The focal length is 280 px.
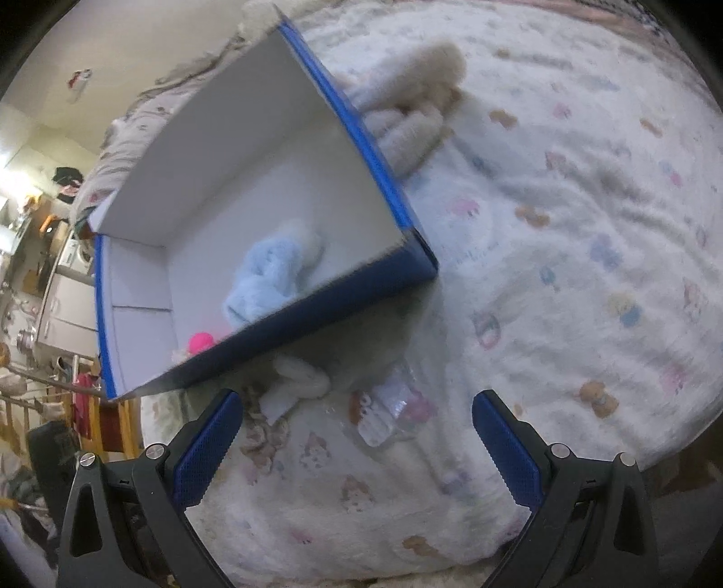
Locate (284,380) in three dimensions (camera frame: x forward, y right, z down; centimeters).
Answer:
(21.5, -6.1, 5.3)

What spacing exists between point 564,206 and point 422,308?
141 millimetres

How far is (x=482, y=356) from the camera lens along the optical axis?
0.168 metres

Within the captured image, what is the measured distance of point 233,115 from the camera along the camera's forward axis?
0.203 meters

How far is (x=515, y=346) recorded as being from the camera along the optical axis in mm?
159

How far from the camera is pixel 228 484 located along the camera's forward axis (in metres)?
0.228

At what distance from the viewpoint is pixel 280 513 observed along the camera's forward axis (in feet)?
0.642

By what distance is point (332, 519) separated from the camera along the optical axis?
17.6cm

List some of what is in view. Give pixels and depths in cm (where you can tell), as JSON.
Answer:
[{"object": "bed", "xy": [565, 281], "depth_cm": 15.0}, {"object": "washing machine", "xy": [75, 258]}]

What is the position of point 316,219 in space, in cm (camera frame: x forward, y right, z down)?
(24.1, -3.9, -8.6)

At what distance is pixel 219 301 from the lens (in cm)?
28.4

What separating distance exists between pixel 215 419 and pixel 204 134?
0.903 feet

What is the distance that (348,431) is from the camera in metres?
0.195

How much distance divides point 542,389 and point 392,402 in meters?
0.103

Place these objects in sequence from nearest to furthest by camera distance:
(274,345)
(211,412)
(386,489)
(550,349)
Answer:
(211,412) < (550,349) < (386,489) < (274,345)

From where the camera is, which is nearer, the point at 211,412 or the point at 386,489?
the point at 211,412

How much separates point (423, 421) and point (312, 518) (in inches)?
5.04

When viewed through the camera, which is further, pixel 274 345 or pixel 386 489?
pixel 274 345
